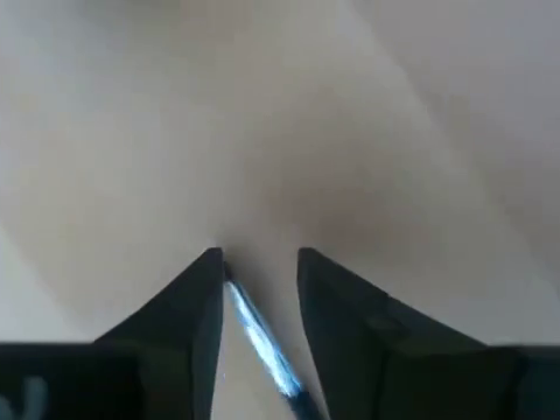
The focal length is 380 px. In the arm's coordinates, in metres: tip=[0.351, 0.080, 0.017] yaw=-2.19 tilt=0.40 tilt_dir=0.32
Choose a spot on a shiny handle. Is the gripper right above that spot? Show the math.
Shiny handle: at (259, 338)
Going straight down, the gripper lands at: (273, 262)
Gap right in the image ≈ -0.004 m
Gap up in the image ≈ -0.027 m
Image right, in the arm's axes = (cos(yaw), sin(yaw)) = (cos(-2.19), sin(-2.19)) = (-0.580, -0.814)
Image up, in the arm's axes = (-sin(yaw), cos(yaw)) = (0.814, -0.580)
Move = gap right · image right + gap up · image up = -0.004 · (-0.580, -0.814) + (-0.027) · (0.814, -0.580) = (-0.020, 0.019) m
New position = tip + move = (0.351, 0.080) + (-0.020, 0.019) = (0.331, 0.099) m
Distance to move = √((-0.020)² + 0.019²) = 0.028 m
Lined up (within 0.02 m)? 0.028 ≥ 0.02, so no
